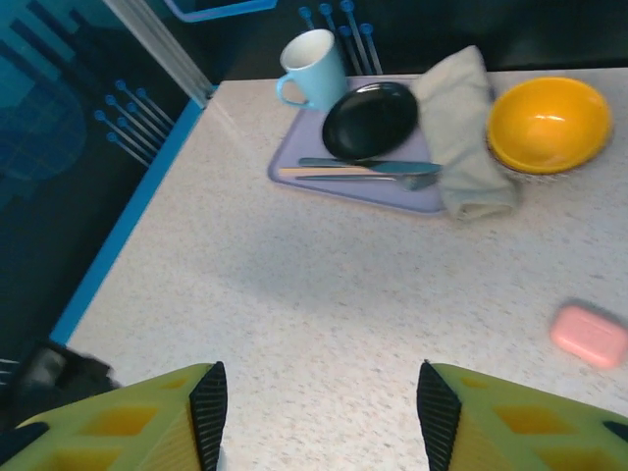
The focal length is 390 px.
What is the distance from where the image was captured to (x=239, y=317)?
1.743 feet

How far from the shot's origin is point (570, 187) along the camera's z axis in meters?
0.430

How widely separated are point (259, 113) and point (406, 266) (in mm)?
431

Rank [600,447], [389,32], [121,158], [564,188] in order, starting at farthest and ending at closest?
[121,158] > [389,32] > [564,188] > [600,447]

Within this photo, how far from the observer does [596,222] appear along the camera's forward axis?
15.90 inches

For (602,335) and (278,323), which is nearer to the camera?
(602,335)

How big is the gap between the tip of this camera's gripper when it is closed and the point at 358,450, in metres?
0.357

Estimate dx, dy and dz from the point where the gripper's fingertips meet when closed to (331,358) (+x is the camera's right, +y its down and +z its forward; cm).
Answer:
(1.7, 10.6, 36.0)

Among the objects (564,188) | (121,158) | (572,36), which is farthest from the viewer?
(121,158)

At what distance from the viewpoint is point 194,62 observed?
31.90 inches

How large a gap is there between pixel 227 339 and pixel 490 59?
21.18 inches

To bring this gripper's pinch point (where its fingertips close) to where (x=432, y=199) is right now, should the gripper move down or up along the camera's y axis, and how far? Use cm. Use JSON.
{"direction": "up", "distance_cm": 8.5}

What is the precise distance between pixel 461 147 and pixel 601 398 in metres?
0.302

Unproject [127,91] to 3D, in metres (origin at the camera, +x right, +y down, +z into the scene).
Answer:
(-0.367, -0.288, 0.741)

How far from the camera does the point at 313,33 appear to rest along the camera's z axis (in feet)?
1.918

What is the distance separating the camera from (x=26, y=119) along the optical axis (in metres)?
0.611

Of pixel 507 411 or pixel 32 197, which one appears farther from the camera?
pixel 32 197

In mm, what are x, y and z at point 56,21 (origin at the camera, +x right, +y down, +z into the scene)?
(-424, -358, 623)

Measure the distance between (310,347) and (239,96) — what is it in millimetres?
539

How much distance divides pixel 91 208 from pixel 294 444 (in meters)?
0.575

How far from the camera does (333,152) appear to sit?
22.57 inches

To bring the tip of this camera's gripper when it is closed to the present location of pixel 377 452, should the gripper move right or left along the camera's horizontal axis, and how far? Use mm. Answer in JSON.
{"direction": "right", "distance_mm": 62}

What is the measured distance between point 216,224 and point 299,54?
30.0cm

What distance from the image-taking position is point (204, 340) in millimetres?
537

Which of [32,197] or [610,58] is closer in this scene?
[610,58]

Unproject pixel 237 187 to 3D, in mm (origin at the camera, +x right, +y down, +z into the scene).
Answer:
(-131, -87, 652)

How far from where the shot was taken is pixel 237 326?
526 millimetres
